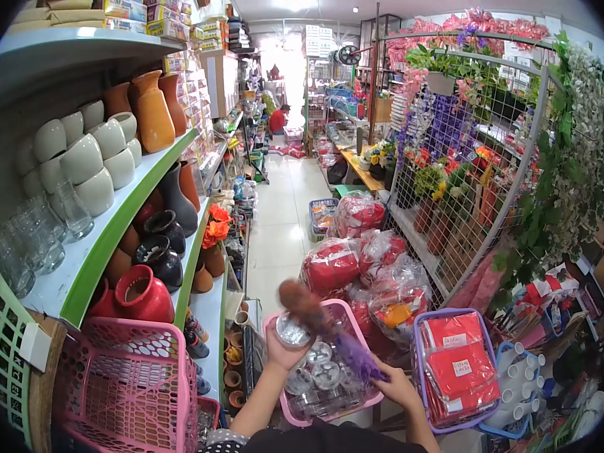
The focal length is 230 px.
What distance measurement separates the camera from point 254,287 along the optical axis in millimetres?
1991

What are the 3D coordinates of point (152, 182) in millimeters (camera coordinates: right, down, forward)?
(-384, -113, 494)

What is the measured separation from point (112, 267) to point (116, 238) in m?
0.19

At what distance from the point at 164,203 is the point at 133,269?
0.33 m

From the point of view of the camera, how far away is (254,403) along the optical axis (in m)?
0.36

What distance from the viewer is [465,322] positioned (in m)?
0.66

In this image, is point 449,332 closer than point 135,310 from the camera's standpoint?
No

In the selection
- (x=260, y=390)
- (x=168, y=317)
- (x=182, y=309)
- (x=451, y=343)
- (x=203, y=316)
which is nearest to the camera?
(x=260, y=390)

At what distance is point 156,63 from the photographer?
61.5 cm

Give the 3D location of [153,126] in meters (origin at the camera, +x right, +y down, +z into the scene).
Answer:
(-0.467, -0.313, 0.565)

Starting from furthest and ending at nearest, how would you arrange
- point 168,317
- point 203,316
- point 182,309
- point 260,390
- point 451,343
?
point 203,316 → point 451,343 → point 182,309 → point 168,317 → point 260,390

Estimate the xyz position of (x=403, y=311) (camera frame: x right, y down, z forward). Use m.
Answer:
(0.482, 0.405, 0.977)

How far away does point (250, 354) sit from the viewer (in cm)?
101.5

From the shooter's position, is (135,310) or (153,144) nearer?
(135,310)

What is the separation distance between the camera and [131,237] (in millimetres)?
557

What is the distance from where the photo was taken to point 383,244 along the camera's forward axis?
123.1 centimetres

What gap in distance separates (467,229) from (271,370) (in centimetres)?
93.6

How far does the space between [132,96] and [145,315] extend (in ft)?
2.16

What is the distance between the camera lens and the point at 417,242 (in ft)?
4.20

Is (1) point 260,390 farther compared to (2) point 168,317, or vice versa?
(2) point 168,317

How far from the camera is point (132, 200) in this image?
402 millimetres

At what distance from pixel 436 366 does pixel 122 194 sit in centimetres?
97.5

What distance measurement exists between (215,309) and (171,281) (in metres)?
0.49
